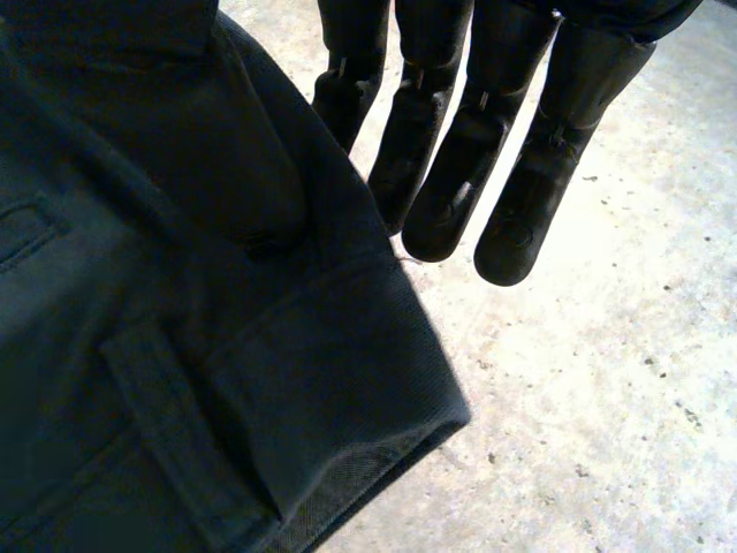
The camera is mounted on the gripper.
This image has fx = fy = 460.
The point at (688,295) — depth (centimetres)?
approx. 66.1 centimetres
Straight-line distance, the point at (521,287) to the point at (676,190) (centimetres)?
approx. 36.3 centimetres
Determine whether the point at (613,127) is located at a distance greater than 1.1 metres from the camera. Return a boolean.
false
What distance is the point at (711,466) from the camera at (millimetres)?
approx. 548 millimetres
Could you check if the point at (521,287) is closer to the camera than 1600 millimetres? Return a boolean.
true
